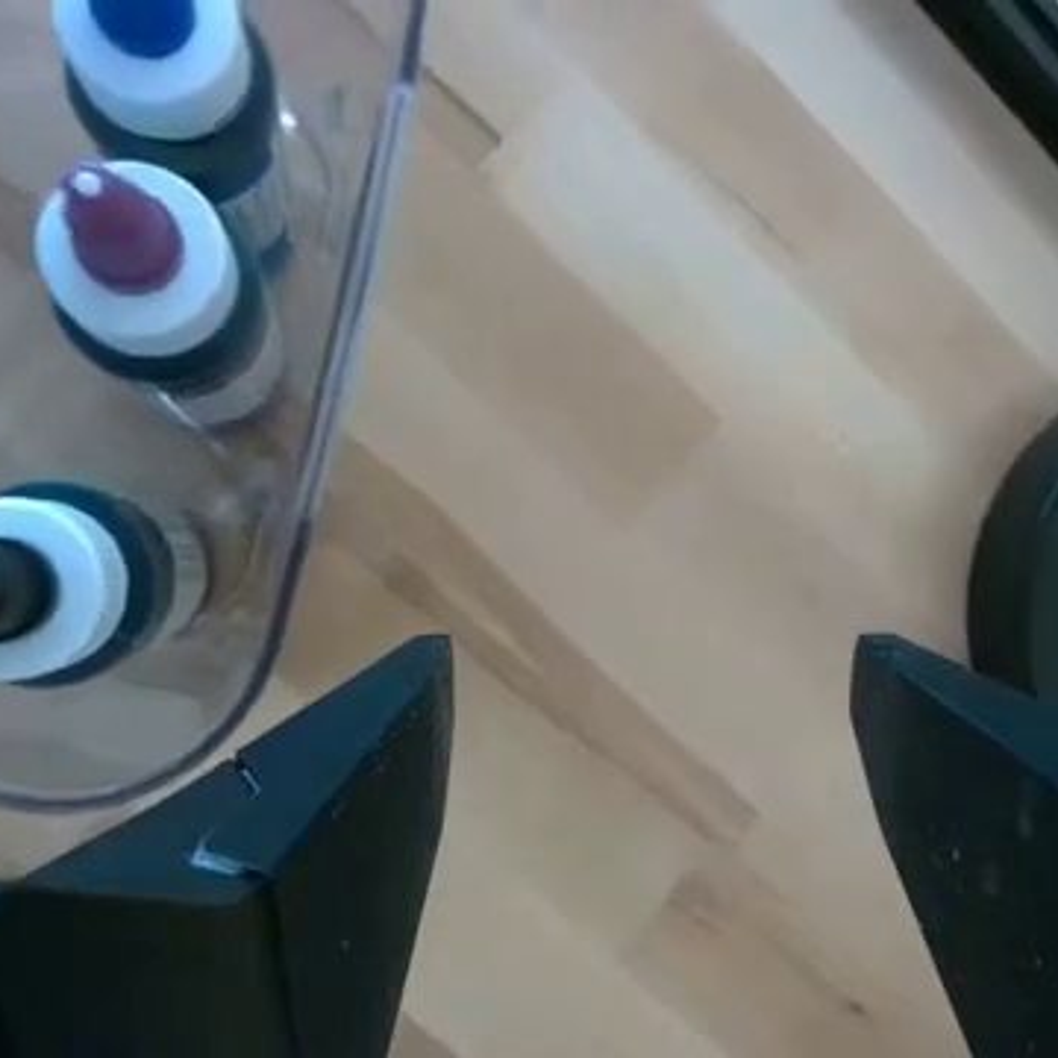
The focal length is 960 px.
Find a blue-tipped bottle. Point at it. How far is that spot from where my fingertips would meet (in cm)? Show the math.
Where the fingertips would meet: pixel (679, 689), depth ≈ 10.9 cm
Blue-tipped bottle: pixel (168, 57), depth ≈ 14.6 cm
Ahead = object depth - fingertip depth = 14.6 - 10.9 = 3.7 cm
Right of the fingertips ≈ -7.5 cm
Down from the fingertips ≈ -9.1 cm
Total distance = √(ahead² + right² + down²) = √(3.7² + (-7.5)² + (-9.1)²) = 12.4 cm
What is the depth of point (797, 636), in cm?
27.7
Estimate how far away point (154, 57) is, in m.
0.14
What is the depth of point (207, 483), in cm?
23.9
